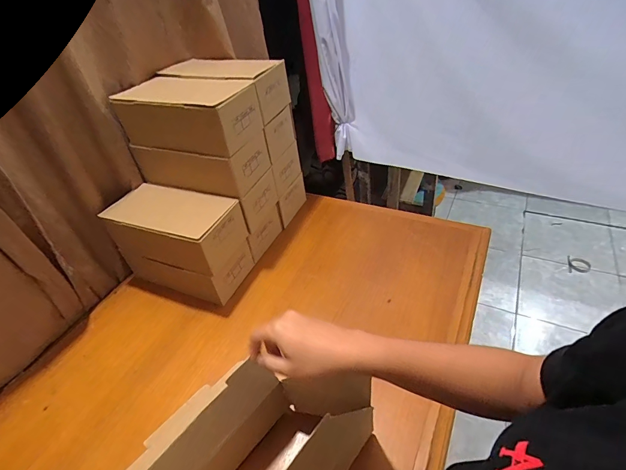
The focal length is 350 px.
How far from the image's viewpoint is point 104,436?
59.6 centimetres

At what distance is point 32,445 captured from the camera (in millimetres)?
591

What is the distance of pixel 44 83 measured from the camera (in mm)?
581

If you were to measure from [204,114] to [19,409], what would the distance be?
639 millimetres

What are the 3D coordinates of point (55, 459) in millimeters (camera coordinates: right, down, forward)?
(-423, 369, 573)

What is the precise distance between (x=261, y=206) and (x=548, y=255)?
157.5 cm

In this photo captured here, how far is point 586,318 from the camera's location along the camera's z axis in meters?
1.41

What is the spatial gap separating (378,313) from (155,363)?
45.6 centimetres

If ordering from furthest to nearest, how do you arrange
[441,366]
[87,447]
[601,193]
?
1. [601,193]
2. [87,447]
3. [441,366]

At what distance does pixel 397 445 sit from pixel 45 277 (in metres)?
0.70

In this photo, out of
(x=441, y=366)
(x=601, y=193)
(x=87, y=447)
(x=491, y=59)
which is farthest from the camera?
(x=601, y=193)

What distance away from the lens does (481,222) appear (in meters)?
2.00

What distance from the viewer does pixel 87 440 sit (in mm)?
591

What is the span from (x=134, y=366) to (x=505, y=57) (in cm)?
94.6

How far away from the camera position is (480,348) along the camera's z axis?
380 mm

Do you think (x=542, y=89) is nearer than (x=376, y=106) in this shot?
Yes

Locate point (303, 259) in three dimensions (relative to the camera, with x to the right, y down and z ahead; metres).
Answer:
(-0.023, 0.059, 0.848)

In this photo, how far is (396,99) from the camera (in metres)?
1.24

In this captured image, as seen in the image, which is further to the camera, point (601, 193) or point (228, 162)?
point (601, 193)

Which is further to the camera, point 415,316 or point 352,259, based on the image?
point 352,259

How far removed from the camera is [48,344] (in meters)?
0.76

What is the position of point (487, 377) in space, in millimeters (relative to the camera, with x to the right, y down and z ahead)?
(175, 143, 351)

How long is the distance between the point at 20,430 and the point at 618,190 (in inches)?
58.84
